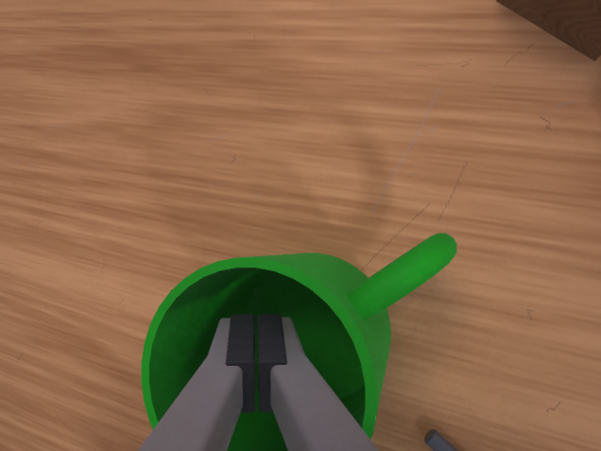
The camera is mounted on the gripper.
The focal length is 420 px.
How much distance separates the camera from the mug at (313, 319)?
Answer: 204 mm.
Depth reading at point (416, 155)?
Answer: 200 mm.
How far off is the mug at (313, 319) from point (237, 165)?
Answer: 88 mm.
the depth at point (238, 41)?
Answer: 225 mm.
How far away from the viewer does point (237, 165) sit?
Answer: 222 mm.
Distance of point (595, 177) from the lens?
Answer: 183 mm.
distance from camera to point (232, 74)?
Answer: 225 mm.
